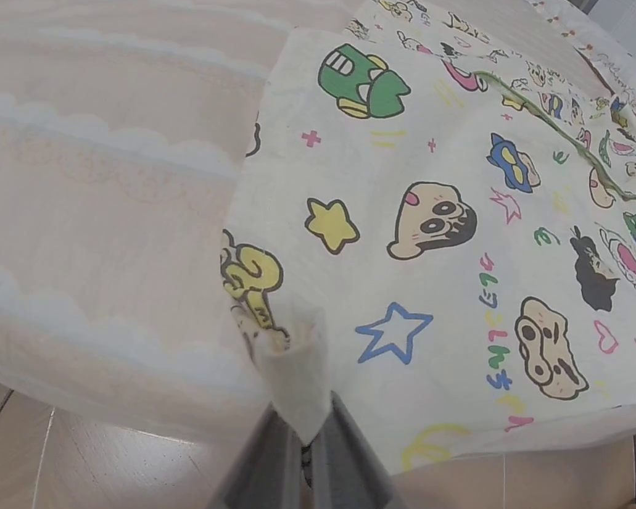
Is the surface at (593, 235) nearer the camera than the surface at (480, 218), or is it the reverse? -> surface at (480, 218)
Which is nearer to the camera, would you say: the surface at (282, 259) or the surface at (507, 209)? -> surface at (282, 259)
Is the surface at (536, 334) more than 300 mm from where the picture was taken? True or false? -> False.
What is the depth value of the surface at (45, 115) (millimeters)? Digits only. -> 110
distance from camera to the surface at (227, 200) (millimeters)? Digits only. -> 116
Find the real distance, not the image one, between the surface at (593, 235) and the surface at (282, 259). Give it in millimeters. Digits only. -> 199
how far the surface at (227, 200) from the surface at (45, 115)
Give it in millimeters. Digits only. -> 102
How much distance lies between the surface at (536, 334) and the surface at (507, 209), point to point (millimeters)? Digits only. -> 63
